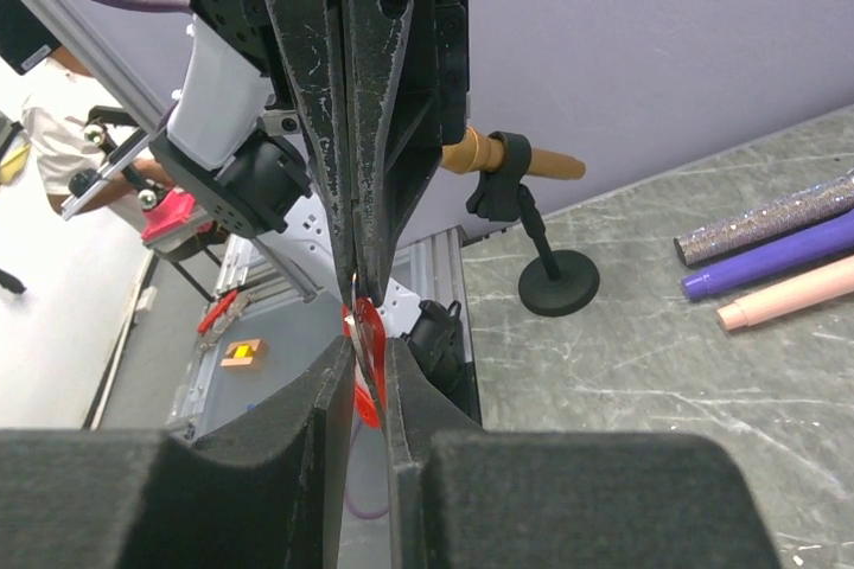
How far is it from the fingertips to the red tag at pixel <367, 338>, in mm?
Looks like 8 millimeters.
